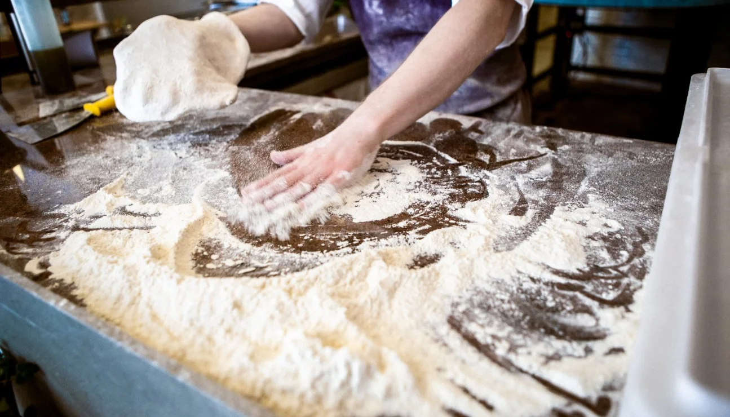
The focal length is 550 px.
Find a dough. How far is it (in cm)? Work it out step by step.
Pixel: (180, 67)
Endpoints: (114, 89), (247, 44)
Span in pixels = √((247 − 114)² + (89 − 44)²) = 140 px
Actual span ≈ 19.0 cm
Depth = focal length × actual span ÷ span in pixels = 550 × 19.0 ÷ 140 = 74.6 cm
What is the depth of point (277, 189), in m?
0.593
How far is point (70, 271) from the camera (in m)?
0.492
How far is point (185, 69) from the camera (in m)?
0.744
